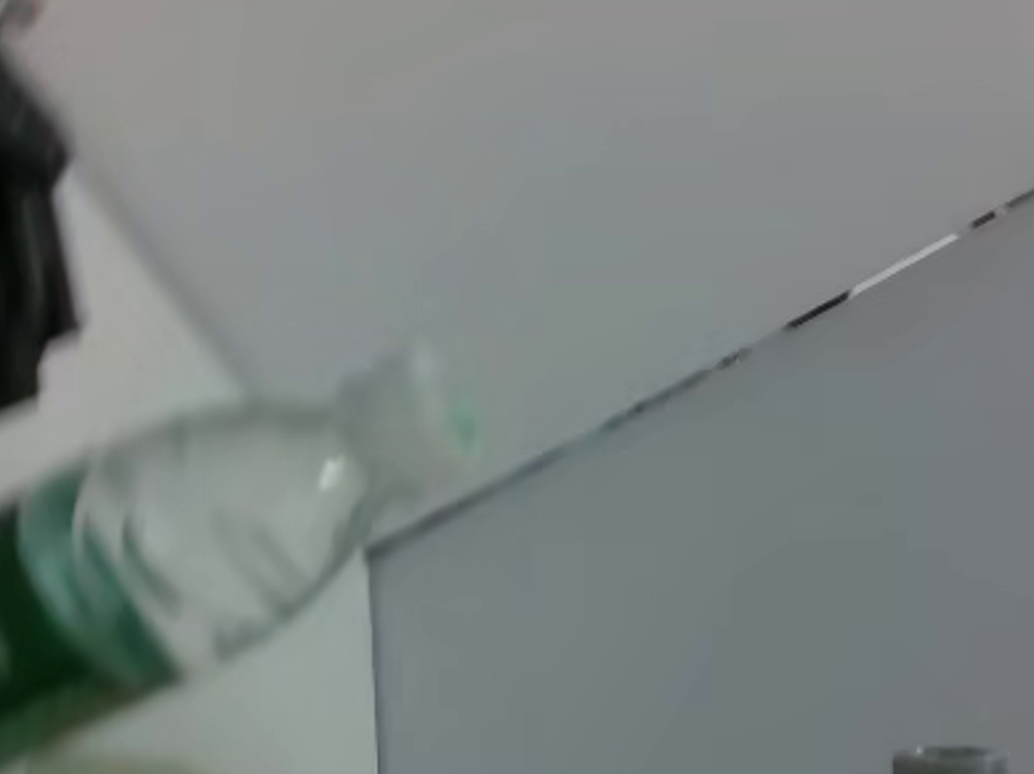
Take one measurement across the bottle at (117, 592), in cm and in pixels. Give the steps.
Physical size ≈ 5.6 cm
Edge pixels: (53, 476), (169, 685)
Apparent size = √((169 − 53)² + (685 − 476)²) = 239 px
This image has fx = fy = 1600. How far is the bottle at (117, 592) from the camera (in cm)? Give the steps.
Distance = focal length × physical size / apparent size = 1600 × 5.6 / 239 = 37.5 cm
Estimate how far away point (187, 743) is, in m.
0.59
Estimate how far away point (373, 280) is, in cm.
84.4
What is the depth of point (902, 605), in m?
0.66
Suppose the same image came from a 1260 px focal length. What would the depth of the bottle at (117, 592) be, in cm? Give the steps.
Distance = focal length × physical size / apparent size = 1260 × 5.6 / 239 = 29.5 cm
